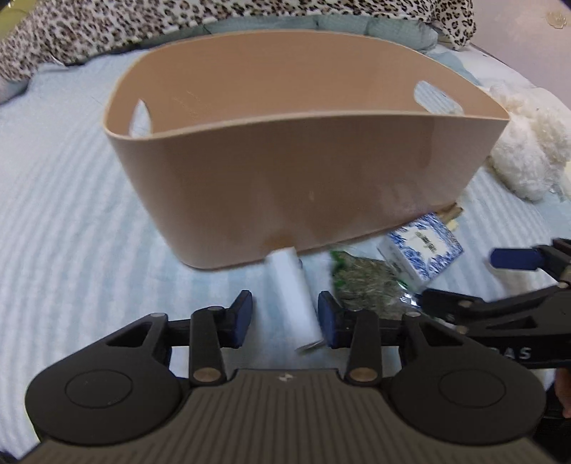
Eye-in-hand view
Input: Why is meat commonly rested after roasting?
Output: Resting allows the juices to redistribute, so that less is lost when the meat is carved.
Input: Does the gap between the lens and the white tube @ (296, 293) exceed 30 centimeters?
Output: no
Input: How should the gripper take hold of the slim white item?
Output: It should close its fingers gently on the item's long sides.
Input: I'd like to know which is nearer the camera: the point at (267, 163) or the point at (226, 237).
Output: the point at (267, 163)
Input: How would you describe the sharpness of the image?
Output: Slightly soft and blurry
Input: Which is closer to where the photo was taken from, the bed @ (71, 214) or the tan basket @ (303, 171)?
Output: the tan basket
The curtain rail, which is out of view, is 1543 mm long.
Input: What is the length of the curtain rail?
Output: 1543 mm
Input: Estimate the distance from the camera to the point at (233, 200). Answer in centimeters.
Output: ~12.1 centimeters
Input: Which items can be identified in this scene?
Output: A tan bin, a slim white item, a dark green item, a small blue and white packet, a fluffy white item and black gripper parts
